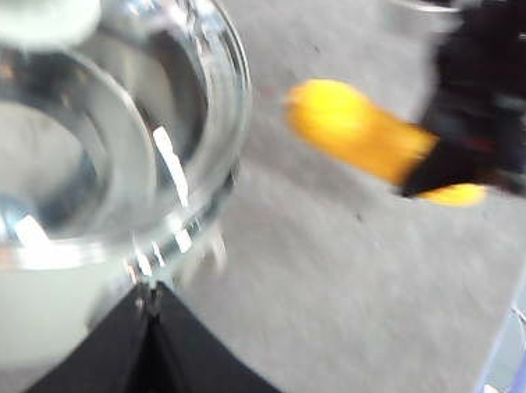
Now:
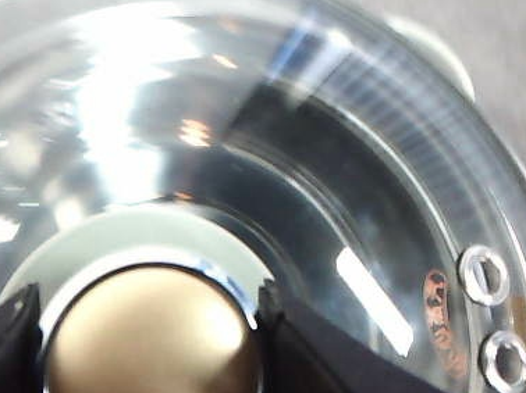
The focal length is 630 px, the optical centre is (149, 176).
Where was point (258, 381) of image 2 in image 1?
moved
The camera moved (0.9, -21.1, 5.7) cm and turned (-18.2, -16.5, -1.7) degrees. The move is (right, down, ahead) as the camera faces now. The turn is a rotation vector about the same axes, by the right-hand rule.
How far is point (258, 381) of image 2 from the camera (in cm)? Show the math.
Same point in image 1: it moved, so can't triangulate
Depth by eye ≈ 10.9 cm
